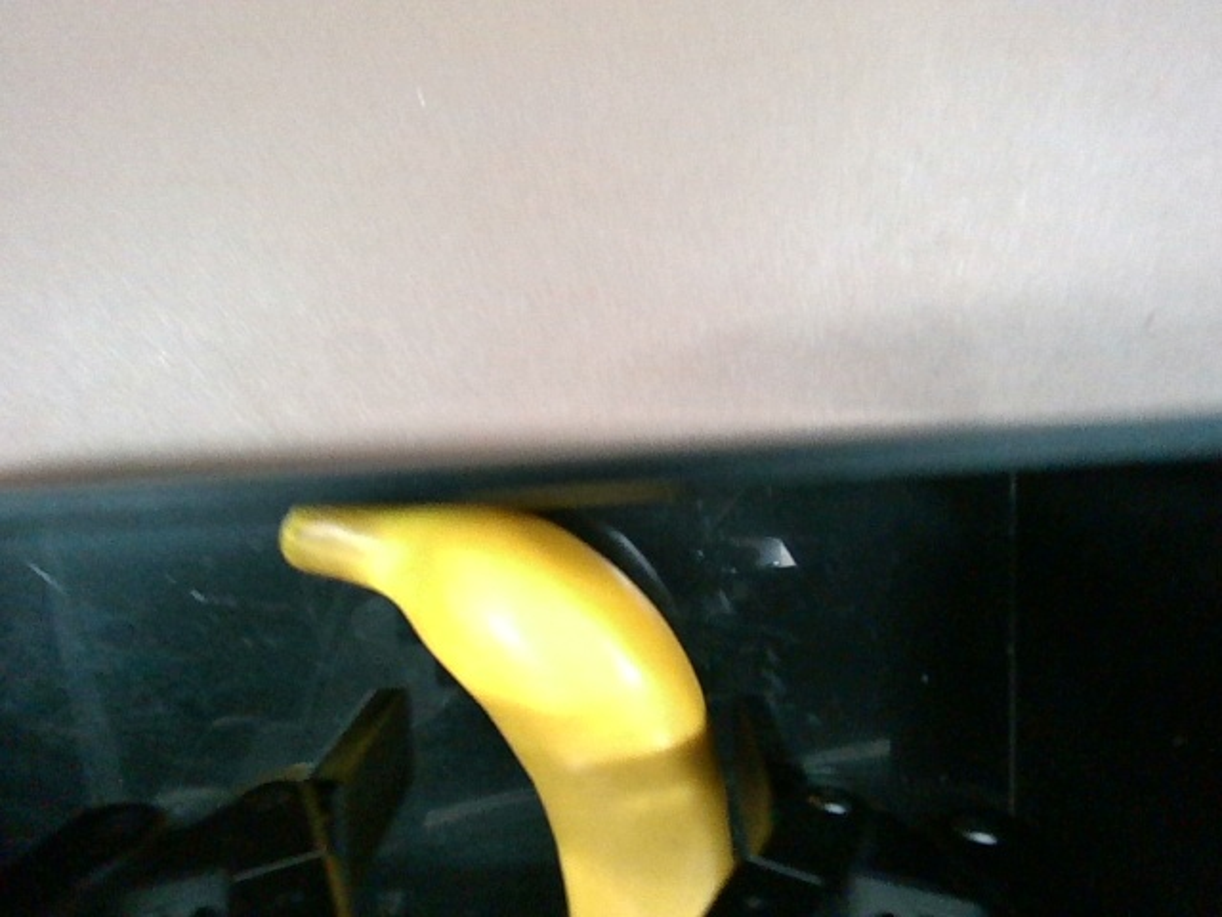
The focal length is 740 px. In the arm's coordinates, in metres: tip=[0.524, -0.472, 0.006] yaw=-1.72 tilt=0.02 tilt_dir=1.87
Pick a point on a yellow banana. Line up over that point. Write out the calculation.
Yellow banana: pixel (545, 640)
Where the gripper would land: (570, 746)
Gap right in the picture ≈ -0.001 m
Gap up in the picture ≈ 0.034 m
Picture right, in the arm's axes = (cos(yaw), sin(yaw)) = (cos(-1.72), sin(-1.72)) = (-0.149, -0.989)
Picture up, in the arm's axes = (-sin(yaw), cos(yaw)) = (0.989, -0.149)
Move = gap right · picture right + gap up · picture up = -0.001 · (-0.149, -0.989) + 0.034 · (0.989, -0.149) = (0.034, -0.004) m
New position = tip + move = (0.524, -0.472) + (0.034, -0.004) = (0.558, -0.476) m
Length of the move = √(0.034² + (-0.004)²) = 0.034 m
Lined up to begin with (within 0.02 m)? 0.034 ≥ 0.02, so no
